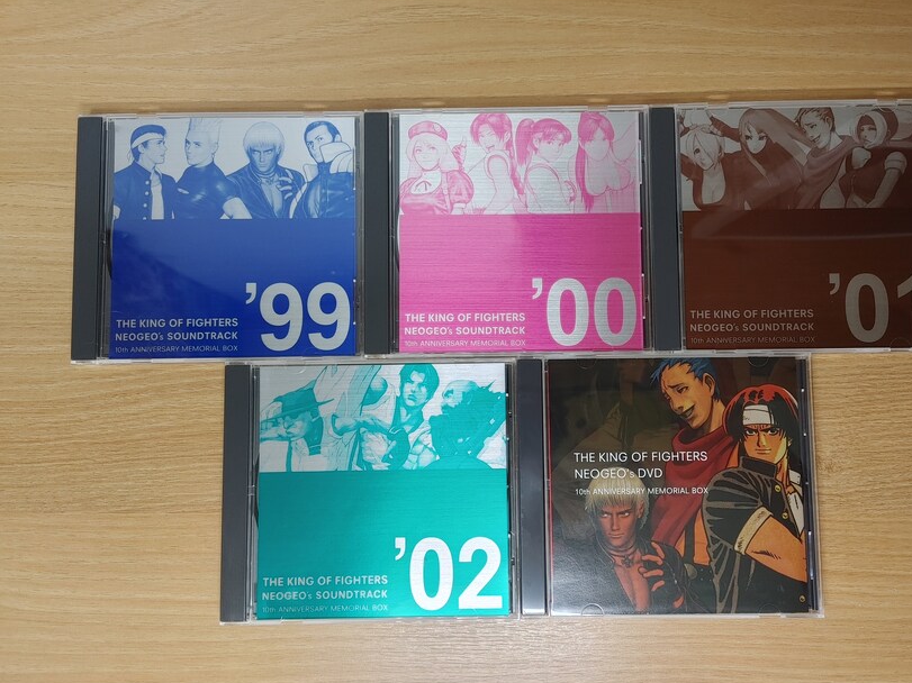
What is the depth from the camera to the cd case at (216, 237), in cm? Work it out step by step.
Edge pixels: (74, 237), (361, 237)
Physical size parallel to the image plane ≈ 14.4 cm
Size in pixels = 361 - 74 = 287 px
Focal length ≈ 760 px
Distance from the camera = focal length · physical size / size in pixels = 760 · 14.4 / 287 = 38.1 cm
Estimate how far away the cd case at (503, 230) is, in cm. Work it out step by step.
Edge pixels: (394, 230), (642, 230)
Physical size parallel to the image plane ≈ 12.4 cm
Size in pixels = 642 - 394 = 248 px
Distance from the camera = focal length · physical size / size in pixels = 760 · 12.4 / 248 = 38.0 cm
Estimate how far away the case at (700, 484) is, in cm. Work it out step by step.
Edge pixels: (548, 484), (814, 486)
Physical size parallel to the image plane ≈ 12.9 cm
Size in pixels = √((814 - 548)² + (486 - 484)²) = 266 px
Distance from the camera = focal length · physical size / size in pixels = 760 · 12.9 / 266 = 36.9 cm
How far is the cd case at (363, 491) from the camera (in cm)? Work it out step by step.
Edge pixels: (221, 494), (544, 494)
Physical size parallel to the image plane ≈ 15.8 cm
Size in pixels = 544 - 221 = 323 px
Distance from the camera = focal length · physical size / size in pixels = 760 · 15.8 / 323 = 37.2 cm
